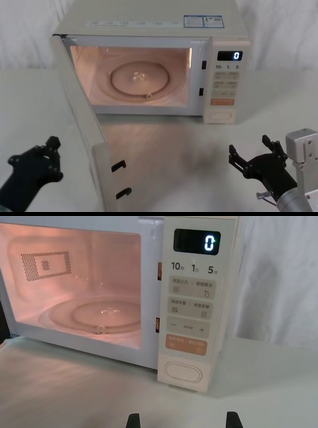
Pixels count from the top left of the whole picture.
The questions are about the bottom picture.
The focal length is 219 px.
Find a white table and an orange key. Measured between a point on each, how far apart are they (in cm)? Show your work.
White table: at (79, 395), depth ≈ 32.5 cm
Orange key: at (186, 346), depth ≈ 30.2 cm
Gap in the image plane ≈ 17.5 cm
Depth gap = 32.5 − 30.2 = 2.3 cm
Straight-line distance = √(gap in the image plane² + depth gap²) = √(17.5² + 2.3²) = 17.7 cm
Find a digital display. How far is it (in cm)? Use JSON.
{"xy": [197, 241], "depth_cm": 24.0}
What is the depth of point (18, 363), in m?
0.381
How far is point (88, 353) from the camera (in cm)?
42.3
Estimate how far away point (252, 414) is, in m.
0.316
